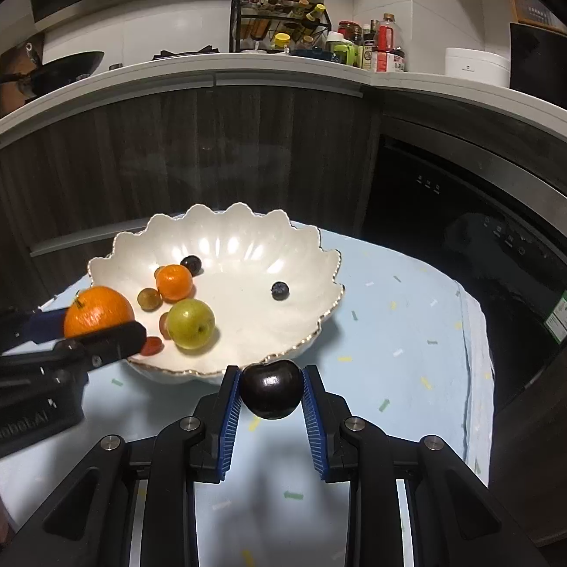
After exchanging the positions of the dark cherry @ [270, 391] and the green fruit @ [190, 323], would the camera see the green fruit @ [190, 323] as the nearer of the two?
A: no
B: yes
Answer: B
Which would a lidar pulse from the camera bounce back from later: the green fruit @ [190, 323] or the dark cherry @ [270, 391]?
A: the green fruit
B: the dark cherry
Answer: A
